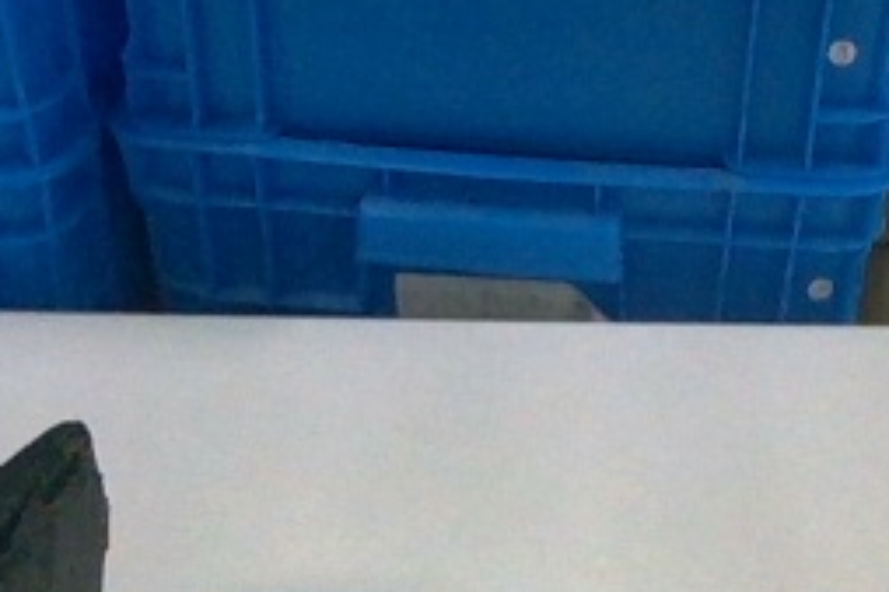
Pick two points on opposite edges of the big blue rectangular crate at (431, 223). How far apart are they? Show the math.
True size ≈ 29.7 cm
Opposite edges: (147, 218), (878, 231)
Apparent size = √((878 − 147)² + (231 − 218)²) = 731 px
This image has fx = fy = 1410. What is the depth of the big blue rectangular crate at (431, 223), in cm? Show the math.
Depth = focal length × true size ÷ apparent size = 1410 × 29.7 ÷ 731 = 57.3 cm
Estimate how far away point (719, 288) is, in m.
0.58
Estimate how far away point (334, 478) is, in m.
0.46
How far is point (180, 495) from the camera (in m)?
0.45
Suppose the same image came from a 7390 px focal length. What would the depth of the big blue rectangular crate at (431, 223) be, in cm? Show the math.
Depth = focal length × true size ÷ apparent size = 7390 × 29.7 ÷ 731 = 300.3 cm
